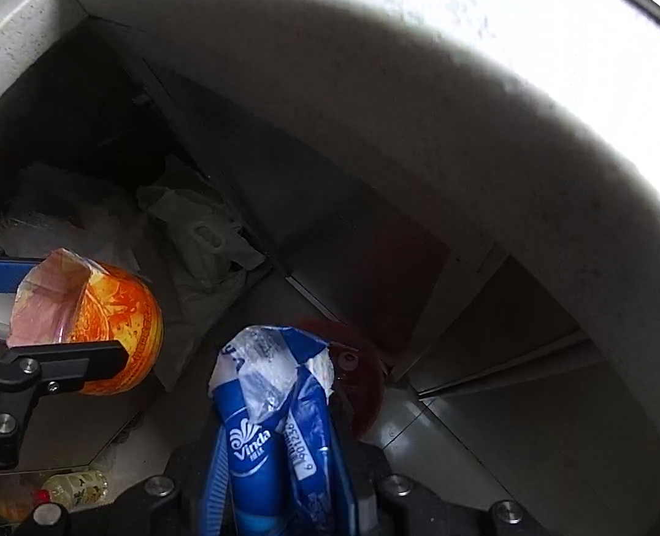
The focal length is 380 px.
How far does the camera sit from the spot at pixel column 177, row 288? Approx. 67.1 centimeters.
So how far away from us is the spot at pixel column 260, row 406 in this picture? Approx. 8.6 centimeters.
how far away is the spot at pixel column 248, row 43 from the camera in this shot Approx. 10.5 centimeters.
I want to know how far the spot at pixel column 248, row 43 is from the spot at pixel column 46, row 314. Approx. 13.3 centimeters.
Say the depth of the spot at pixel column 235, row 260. Approx. 67.4 centimeters.
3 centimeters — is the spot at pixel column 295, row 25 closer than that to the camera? Nope.
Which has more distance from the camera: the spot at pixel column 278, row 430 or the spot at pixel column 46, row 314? The spot at pixel column 46, row 314.
